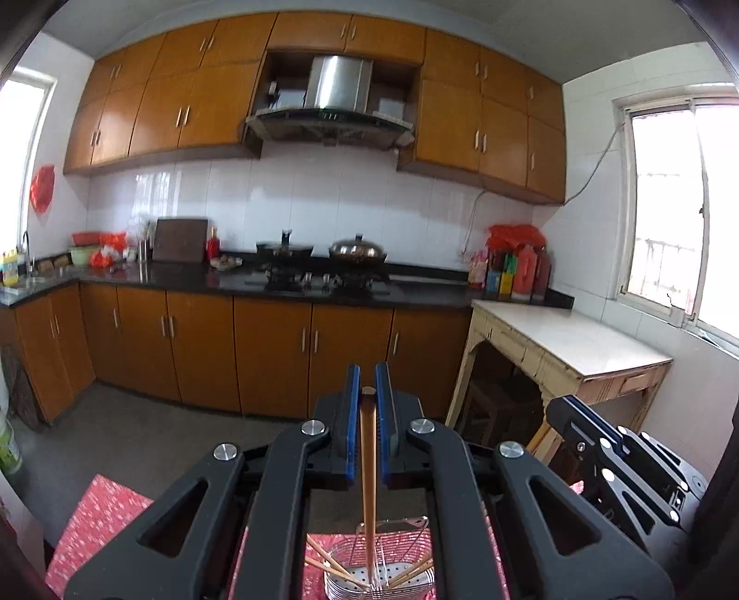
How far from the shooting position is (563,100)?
52.12 inches

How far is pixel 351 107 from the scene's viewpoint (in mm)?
1281

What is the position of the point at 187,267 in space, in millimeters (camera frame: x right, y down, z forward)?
(-1093, -199, 1468)

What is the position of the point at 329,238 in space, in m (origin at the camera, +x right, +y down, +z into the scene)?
(-0.248, -0.383, 1.752)

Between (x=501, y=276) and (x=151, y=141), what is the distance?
236.4 cm

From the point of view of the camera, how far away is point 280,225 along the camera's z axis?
168.7cm

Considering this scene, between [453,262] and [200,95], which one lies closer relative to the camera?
[200,95]

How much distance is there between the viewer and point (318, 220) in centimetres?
171.5

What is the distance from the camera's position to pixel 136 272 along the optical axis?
1.240 m

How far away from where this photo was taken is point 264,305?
123.2 cm

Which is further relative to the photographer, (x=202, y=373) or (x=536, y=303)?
(x=536, y=303)

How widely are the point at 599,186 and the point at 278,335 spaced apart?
200.4 centimetres

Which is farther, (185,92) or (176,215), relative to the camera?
(176,215)

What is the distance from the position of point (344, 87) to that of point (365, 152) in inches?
18.92

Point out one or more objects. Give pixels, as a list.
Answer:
- basket [379,573]
- chopstick [368,485]

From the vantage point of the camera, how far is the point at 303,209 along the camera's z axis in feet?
5.526

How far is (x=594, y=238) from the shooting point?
1.293 meters

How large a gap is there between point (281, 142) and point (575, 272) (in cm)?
204.6
